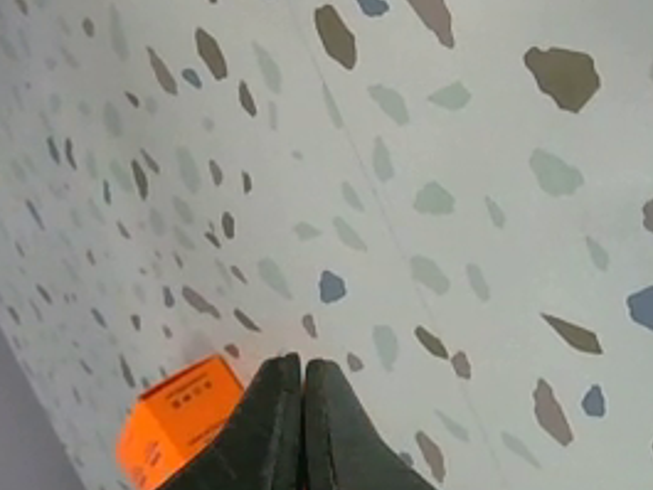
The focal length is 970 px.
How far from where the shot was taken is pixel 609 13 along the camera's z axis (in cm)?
19.5

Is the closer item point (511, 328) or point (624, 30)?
point (624, 30)

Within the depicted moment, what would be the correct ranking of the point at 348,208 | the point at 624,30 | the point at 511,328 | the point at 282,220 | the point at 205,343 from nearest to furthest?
1. the point at 624,30
2. the point at 511,328
3. the point at 348,208
4. the point at 282,220
5. the point at 205,343

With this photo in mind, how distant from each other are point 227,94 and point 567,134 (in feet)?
0.47

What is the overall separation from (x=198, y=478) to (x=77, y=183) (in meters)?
0.41

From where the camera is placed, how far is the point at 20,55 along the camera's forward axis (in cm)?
47.2

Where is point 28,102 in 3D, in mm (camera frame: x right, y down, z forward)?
(-152, -73, 492)

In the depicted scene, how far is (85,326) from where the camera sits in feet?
1.95

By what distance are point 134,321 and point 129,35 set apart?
0.20 meters

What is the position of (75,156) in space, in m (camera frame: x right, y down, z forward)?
(-0.123, -0.043, 0.474)

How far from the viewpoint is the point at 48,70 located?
1.475ft

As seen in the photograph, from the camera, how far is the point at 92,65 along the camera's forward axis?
1.334 ft

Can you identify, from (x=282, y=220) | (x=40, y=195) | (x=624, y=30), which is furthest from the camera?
(x=40, y=195)

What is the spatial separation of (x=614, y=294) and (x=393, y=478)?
14.7 cm

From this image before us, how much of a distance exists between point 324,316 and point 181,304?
125mm

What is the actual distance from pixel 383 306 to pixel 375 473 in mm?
216

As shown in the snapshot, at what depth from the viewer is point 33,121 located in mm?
499

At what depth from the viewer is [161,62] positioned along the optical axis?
356 millimetres

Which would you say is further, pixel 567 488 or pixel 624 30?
pixel 567 488

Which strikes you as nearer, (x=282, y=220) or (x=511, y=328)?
(x=511, y=328)

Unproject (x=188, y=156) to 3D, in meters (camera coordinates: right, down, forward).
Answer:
(-0.053, -0.034, 0.374)

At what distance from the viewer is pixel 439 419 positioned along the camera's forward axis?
0.32 m

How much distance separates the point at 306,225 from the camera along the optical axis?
1.072 ft
